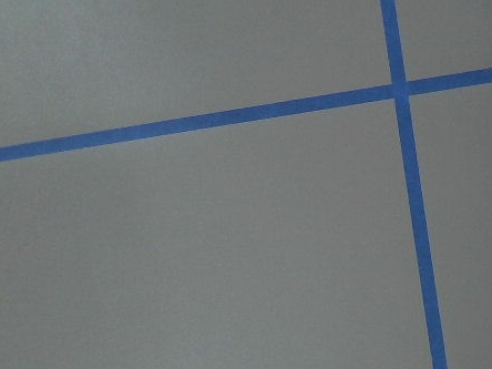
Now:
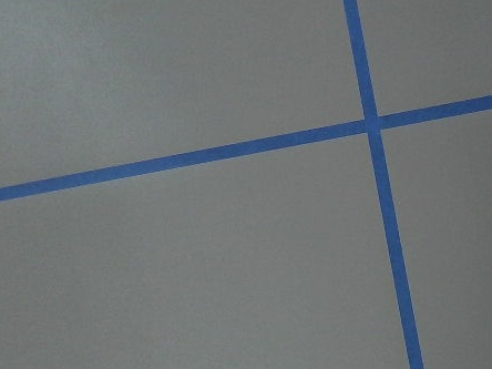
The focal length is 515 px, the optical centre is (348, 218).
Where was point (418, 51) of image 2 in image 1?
[451, 12]
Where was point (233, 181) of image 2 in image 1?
[249, 146]
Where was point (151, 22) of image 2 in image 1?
out of view
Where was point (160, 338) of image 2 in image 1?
[168, 311]
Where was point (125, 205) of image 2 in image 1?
[134, 169]
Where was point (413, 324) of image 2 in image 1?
[436, 303]
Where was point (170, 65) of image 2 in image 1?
[184, 20]
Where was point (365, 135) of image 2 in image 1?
[392, 101]
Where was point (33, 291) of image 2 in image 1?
[35, 258]
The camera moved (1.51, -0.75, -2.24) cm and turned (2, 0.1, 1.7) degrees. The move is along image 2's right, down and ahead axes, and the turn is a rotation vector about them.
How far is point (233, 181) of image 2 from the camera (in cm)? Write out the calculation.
Same point in image 1: (249, 146)
Lens distortion: small
With the camera's turn undone = (249, 146) rotated by (-2, -0.1, -1.7) degrees = (247, 167)
Disparity in x = 247 − 233 = 14 px
Pixels from centre = 247 − 348 = -101 px
Depth = (focal length × move right − pixels from centre × move ahead) ÷ disparity = (515 × 1.51 − (-101) × (-2.24)) ÷ 14 = (777.65 − 226.24) ÷ 14 = 551.41 ÷ 14 = 39.4 cm
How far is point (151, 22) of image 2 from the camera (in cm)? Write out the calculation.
Same point in image 1: out of view, so can't triangulate
Estimated depth ≈ 39.1 cm
